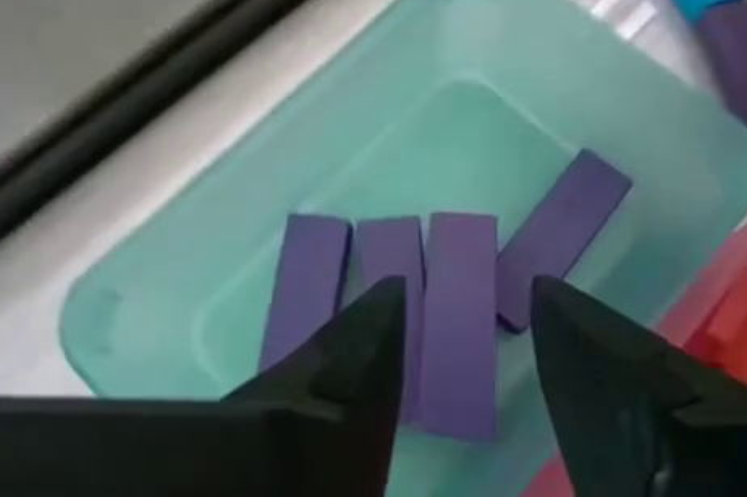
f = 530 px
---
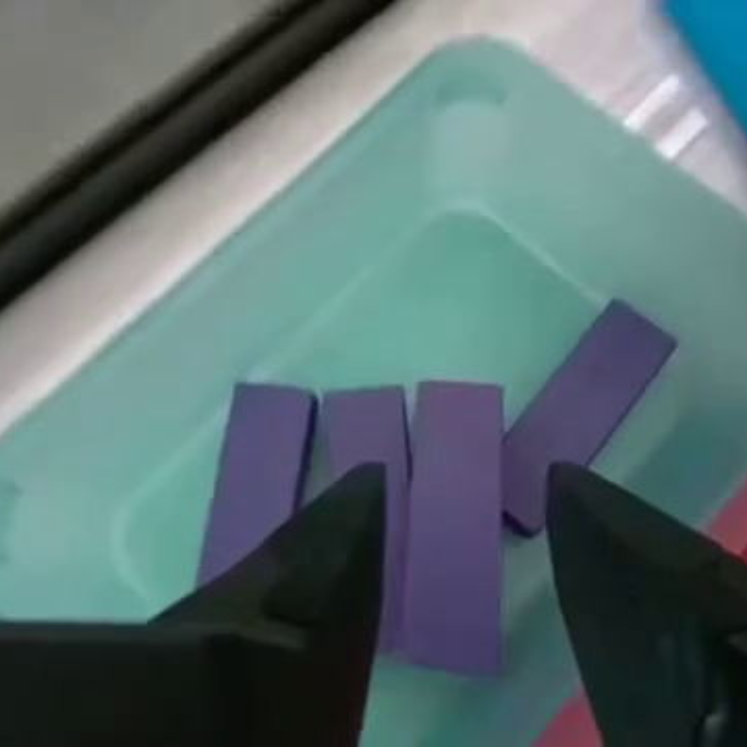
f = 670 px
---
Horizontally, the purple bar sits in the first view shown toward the right.
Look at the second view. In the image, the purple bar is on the right.
